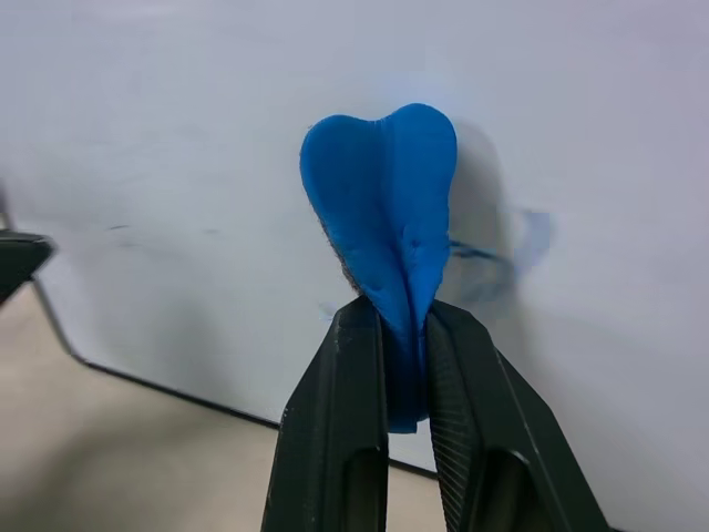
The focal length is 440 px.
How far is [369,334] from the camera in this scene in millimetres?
77

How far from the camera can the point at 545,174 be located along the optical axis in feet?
0.339

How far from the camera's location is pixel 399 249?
9.3cm

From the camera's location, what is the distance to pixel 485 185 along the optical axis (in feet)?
0.361

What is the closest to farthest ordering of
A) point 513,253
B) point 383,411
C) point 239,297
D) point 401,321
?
point 383,411 → point 401,321 → point 513,253 → point 239,297

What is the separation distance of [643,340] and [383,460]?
9.3 centimetres

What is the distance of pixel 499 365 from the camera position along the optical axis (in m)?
0.070

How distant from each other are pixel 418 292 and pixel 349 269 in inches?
0.58

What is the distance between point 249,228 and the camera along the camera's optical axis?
14.2 centimetres

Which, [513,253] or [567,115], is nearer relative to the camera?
[567,115]

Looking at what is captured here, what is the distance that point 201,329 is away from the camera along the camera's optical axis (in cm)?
18.0

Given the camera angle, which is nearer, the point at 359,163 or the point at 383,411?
the point at 383,411

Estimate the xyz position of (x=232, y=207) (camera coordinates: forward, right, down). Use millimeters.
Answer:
(140, -37, -19)

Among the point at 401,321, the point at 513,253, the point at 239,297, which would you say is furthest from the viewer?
the point at 239,297

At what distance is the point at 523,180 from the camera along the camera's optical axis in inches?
4.17

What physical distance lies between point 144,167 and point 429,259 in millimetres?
106

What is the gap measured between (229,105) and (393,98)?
0.047 m

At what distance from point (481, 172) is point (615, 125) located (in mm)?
30

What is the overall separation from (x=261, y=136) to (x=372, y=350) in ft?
0.254

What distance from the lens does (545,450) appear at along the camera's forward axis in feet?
0.201

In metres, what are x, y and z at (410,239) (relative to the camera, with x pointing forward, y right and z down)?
(0.092, 0.013, -0.005)

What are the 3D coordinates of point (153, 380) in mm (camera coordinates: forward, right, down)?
(226, -101, 60)
